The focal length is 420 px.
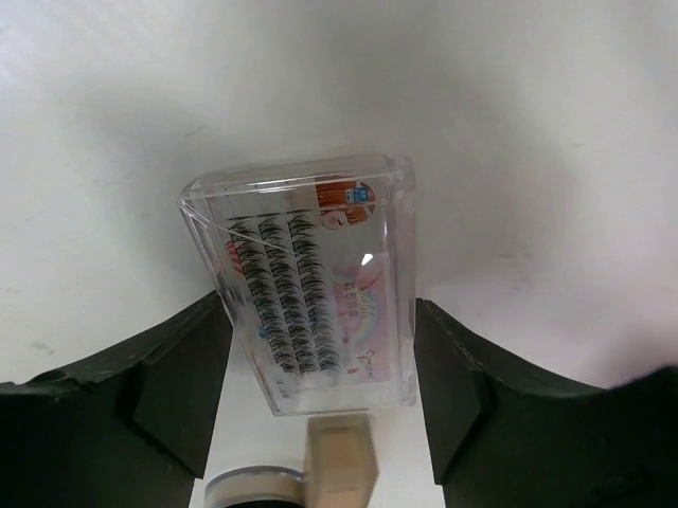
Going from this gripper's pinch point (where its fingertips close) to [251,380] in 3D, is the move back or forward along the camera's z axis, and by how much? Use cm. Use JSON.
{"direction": "forward", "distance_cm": 3.1}

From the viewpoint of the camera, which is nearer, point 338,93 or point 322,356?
point 338,93

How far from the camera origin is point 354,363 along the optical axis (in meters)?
0.159

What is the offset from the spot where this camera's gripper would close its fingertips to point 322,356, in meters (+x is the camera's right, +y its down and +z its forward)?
(0.000, 0.020, 0.006)

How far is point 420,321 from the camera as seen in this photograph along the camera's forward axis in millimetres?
132

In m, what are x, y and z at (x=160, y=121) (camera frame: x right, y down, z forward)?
(-0.046, -0.035, 0.107)

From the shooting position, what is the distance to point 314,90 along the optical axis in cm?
10.8

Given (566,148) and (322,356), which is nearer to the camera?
(566,148)

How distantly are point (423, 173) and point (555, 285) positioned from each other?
0.277 ft

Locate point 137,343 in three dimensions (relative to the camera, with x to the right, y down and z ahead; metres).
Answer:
(-0.046, 0.020, 0.095)

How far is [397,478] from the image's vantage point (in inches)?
10.55

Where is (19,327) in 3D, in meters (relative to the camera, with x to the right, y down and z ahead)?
(-0.112, 0.024, 0.144)

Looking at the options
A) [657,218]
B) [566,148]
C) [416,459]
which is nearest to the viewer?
[566,148]

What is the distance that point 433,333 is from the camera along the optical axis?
11.4 cm

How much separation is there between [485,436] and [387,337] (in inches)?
3.03

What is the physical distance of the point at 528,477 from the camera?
63 millimetres

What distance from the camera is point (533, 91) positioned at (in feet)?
0.381

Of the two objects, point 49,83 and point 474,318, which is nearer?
point 49,83

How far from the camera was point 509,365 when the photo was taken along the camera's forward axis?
0.084m

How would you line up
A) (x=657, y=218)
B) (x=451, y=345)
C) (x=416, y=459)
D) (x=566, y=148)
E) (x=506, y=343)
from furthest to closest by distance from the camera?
1. (x=416, y=459)
2. (x=506, y=343)
3. (x=657, y=218)
4. (x=566, y=148)
5. (x=451, y=345)

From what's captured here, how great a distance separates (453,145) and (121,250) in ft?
0.352

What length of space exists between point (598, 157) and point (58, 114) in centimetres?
15.7

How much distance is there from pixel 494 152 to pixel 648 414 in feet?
0.329

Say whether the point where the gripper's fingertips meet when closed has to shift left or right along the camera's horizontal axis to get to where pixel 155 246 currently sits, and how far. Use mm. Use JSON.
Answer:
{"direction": "left", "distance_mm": 52}

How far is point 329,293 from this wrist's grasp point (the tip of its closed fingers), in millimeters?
14

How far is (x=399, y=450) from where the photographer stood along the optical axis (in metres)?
0.243
